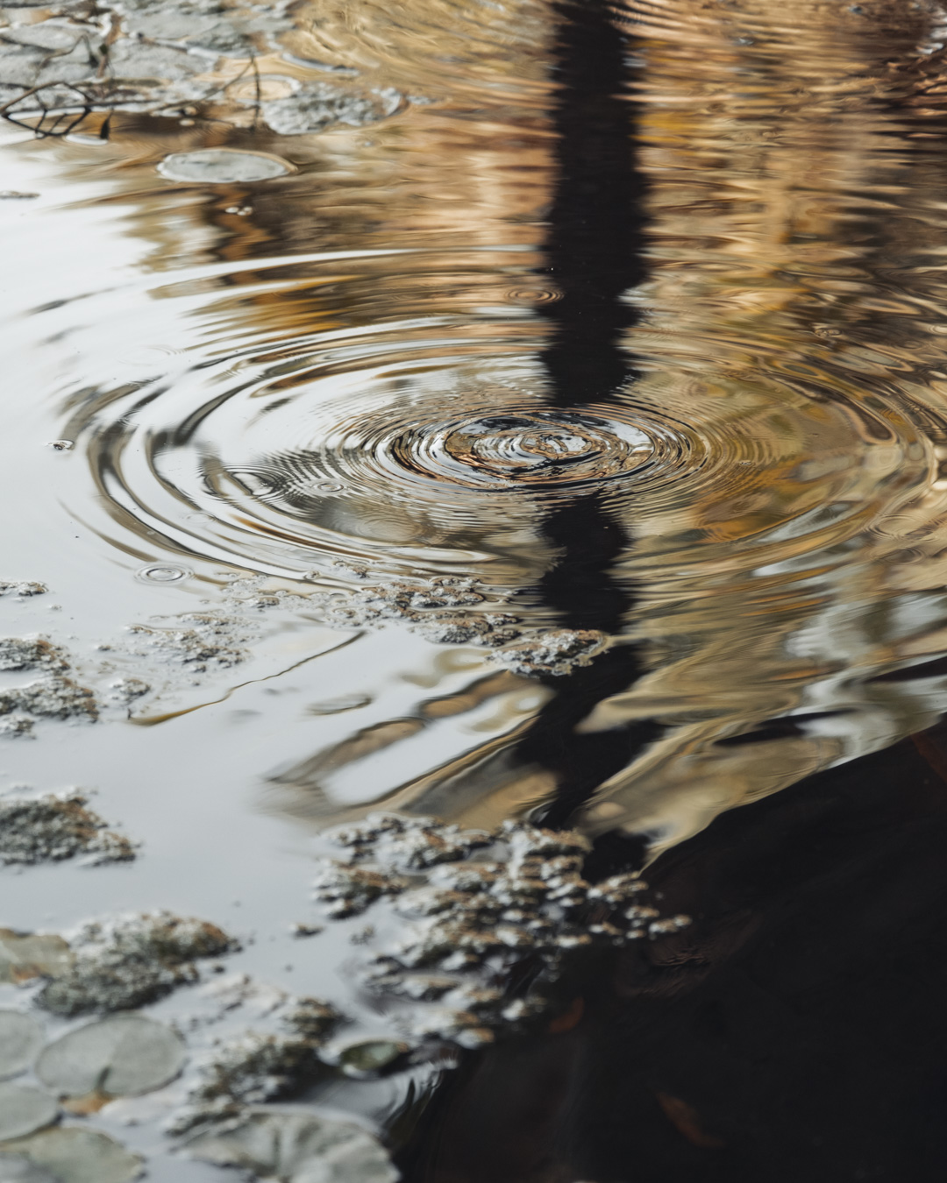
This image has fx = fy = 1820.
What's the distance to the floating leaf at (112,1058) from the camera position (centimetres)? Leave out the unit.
110.6
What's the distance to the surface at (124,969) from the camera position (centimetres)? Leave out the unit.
116.3
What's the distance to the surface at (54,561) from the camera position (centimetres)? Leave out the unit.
158.3
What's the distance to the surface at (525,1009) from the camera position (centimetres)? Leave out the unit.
114.8
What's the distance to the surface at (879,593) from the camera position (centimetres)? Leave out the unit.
155.1
